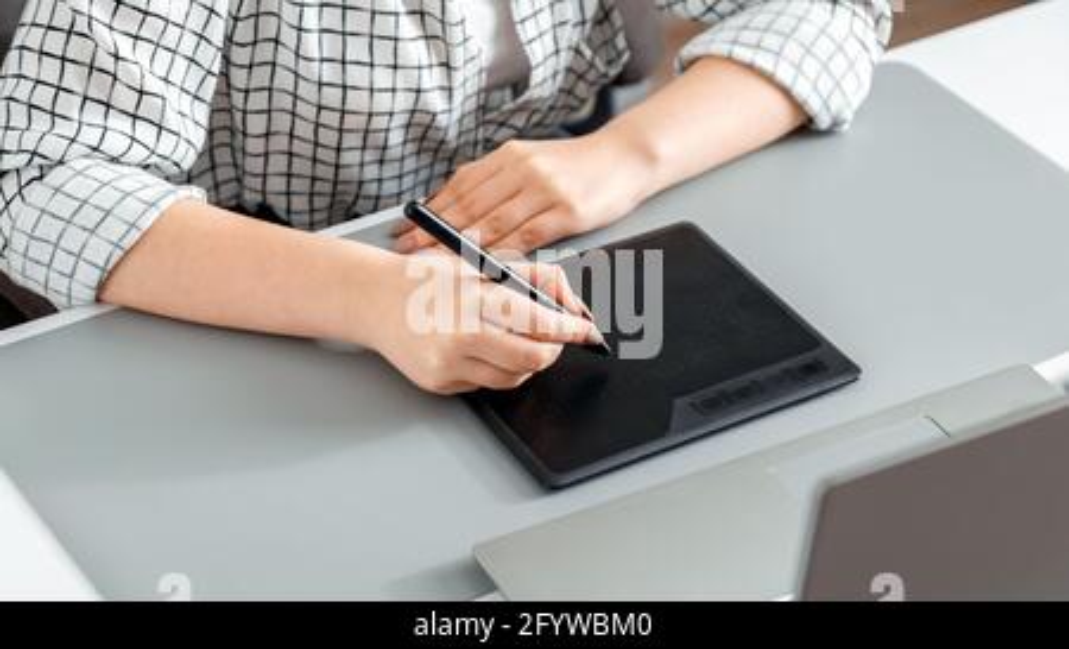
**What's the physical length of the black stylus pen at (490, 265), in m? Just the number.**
0.15

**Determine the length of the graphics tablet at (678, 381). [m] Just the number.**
0.19

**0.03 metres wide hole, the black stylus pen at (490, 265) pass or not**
yes

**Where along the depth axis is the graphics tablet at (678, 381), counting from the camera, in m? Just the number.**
1.69

